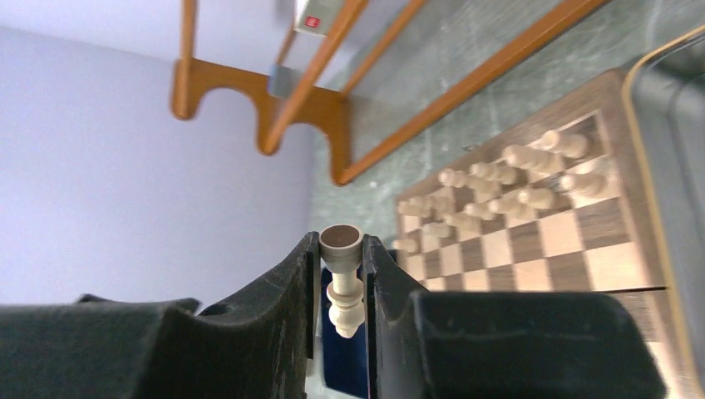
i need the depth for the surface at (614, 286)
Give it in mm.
I'd estimate 227 mm.
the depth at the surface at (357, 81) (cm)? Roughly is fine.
It's 66 cm away.
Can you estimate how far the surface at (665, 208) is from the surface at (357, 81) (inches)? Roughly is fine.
Estimated: 22 in.
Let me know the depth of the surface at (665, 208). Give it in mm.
186 mm.
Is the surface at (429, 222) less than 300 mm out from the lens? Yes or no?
no
